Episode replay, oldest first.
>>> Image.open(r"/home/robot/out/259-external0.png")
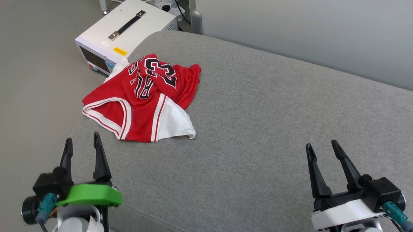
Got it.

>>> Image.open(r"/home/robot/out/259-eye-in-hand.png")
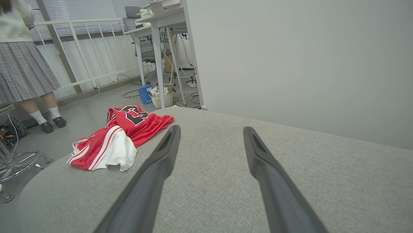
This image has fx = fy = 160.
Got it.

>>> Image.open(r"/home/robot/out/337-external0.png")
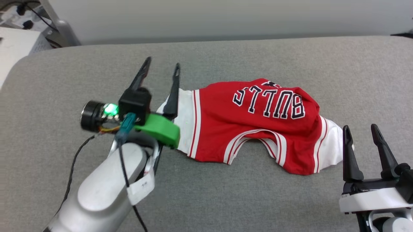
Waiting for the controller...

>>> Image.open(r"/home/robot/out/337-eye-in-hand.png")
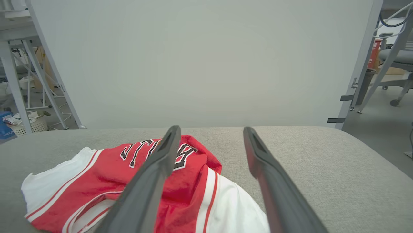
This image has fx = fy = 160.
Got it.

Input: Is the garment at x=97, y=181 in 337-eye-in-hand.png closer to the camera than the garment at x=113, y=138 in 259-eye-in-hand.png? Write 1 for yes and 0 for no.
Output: 1
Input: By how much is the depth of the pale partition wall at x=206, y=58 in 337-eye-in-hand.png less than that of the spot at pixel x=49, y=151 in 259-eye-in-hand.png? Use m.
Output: 0.698 m
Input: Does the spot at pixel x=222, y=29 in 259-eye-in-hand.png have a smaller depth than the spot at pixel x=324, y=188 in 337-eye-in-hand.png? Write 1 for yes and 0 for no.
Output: 0
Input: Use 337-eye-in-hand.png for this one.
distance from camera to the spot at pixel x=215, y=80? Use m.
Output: Approx. 0.606 m
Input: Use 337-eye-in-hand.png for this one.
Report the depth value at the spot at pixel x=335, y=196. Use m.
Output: Approx. 0.240 m
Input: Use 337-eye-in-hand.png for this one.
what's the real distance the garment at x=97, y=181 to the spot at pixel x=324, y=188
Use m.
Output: Approx. 0.382 m
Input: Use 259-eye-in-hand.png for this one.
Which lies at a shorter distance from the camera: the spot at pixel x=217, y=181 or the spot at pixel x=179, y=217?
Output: The spot at pixel x=179, y=217
